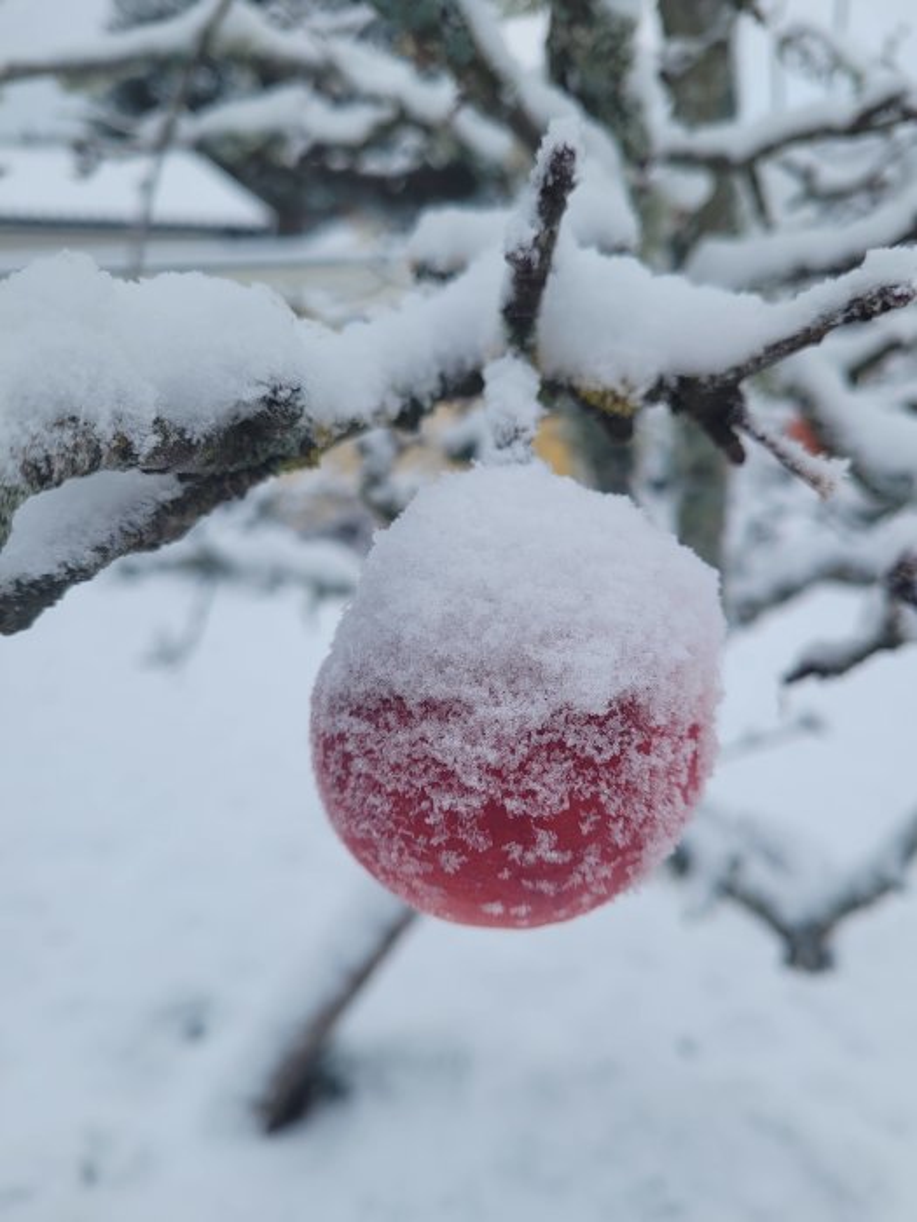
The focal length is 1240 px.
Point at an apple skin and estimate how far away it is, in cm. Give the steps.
Pixel: (509, 802)
Edge pixels: (327, 802), (694, 802)
Span in the image = 694 - 327 = 367 px
Actual span ≈ 6.6 cm
Distance = focal length · actual span / span in the image = 1240 · 6.6 / 367 = 22.3 cm
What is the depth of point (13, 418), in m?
0.166
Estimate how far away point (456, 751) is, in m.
0.215
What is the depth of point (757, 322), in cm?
21.9
